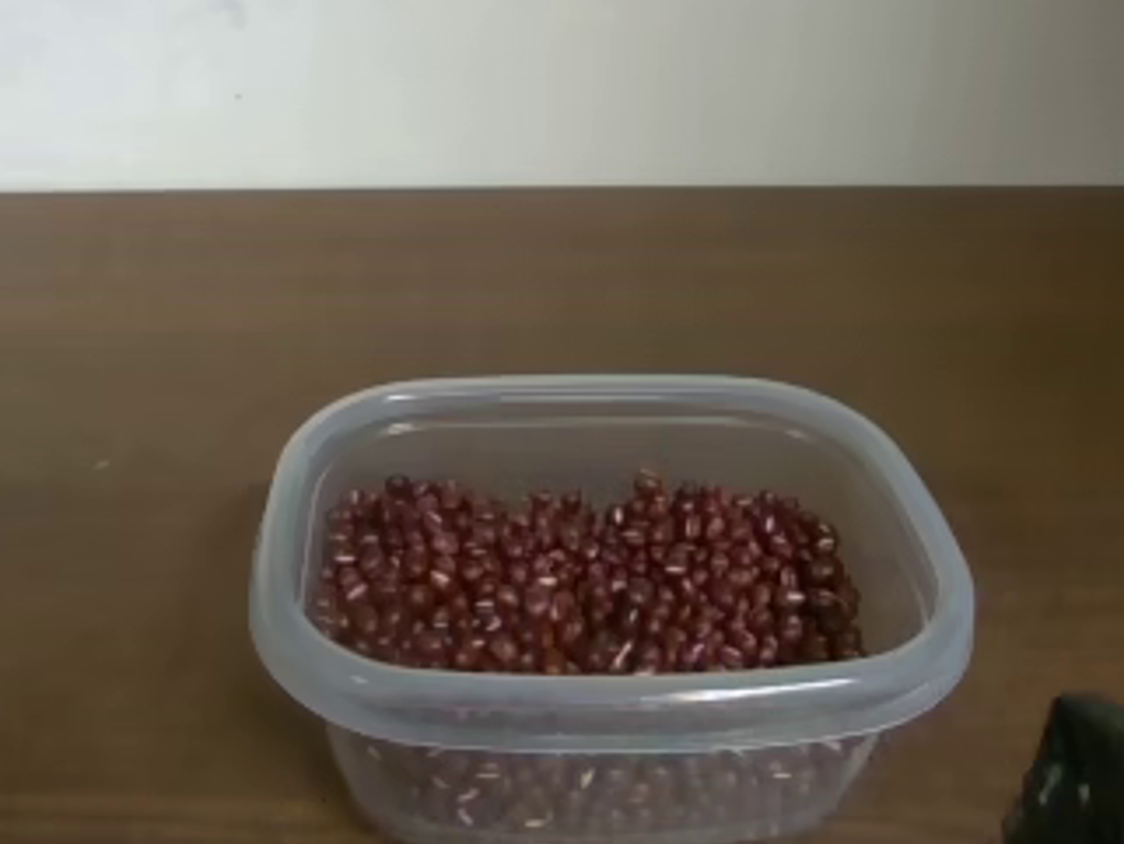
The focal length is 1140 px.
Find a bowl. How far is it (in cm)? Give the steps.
Position in the image: (705, 758)
Edge pixels: (253, 612), (971, 612)
Span in pixels = 971 − 253 = 718 px
Actual span ≈ 15.3 cm
Depth = focal length × actual span ÷ span in pixels = 1140 × 15.3 ÷ 718 = 24.3 cm
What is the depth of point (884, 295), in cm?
52.7
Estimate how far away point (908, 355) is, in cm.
48.3
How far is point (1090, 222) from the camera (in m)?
0.61
